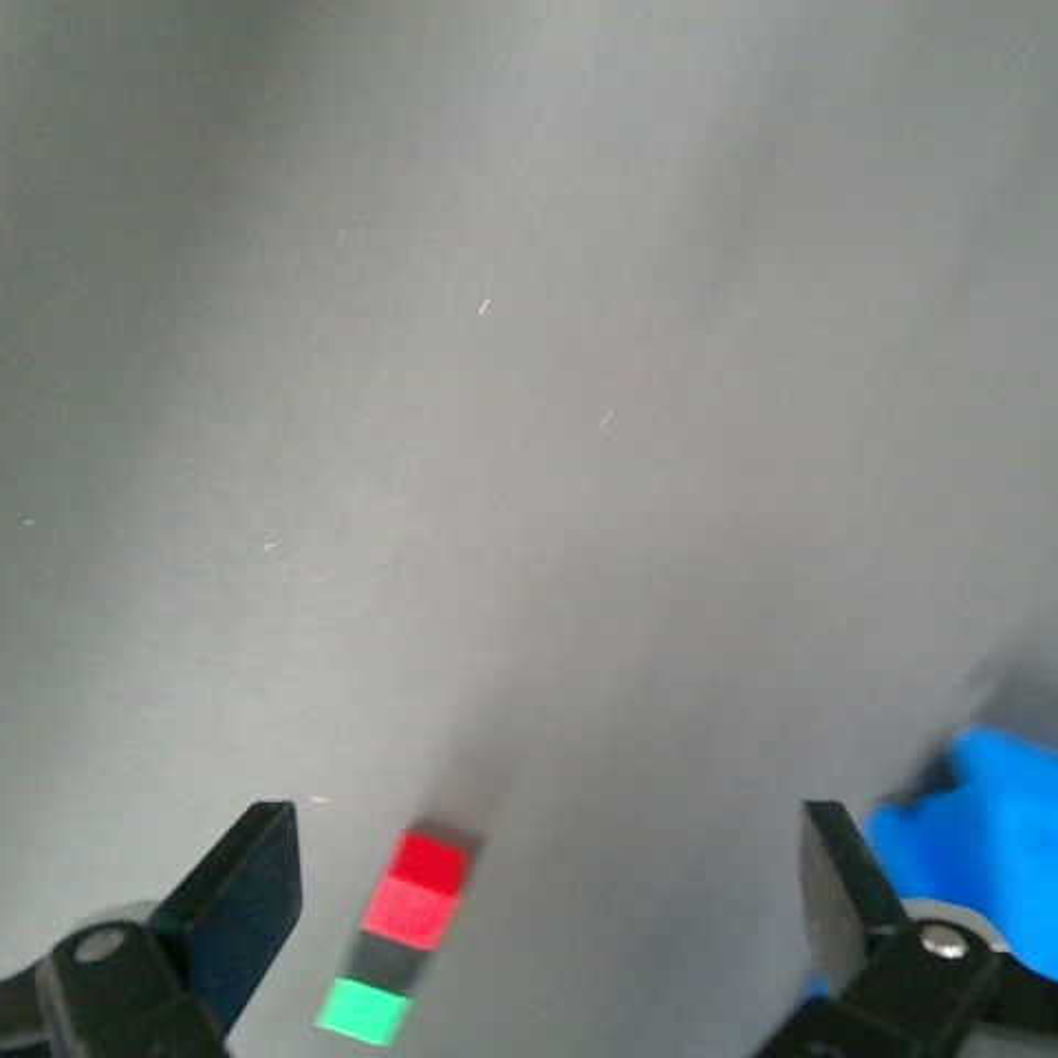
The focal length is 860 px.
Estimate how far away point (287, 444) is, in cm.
37.4
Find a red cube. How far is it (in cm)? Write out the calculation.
Location: (417, 893)
Opposite edges: (384, 877), (455, 908)
Apparent size = √((455 − 384)² + (908 − 877)²) = 77 px
Actual size ≈ 3.7 cm
Depth = focal length × actual size / apparent size = 860 × 3.7 / 77 = 41.3 cm
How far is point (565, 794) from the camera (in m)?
0.434
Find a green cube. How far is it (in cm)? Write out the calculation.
Location: (358, 1012)
Opposite edges: (326, 1000), (399, 1024)
Apparent size = √((399 − 326)² + (1024 − 1000)²) = 77 px
Actual size ≈ 4.0 cm
Depth = focal length × actual size / apparent size = 860 × 4.0 / 77 = 44.7 cm
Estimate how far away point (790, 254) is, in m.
0.353
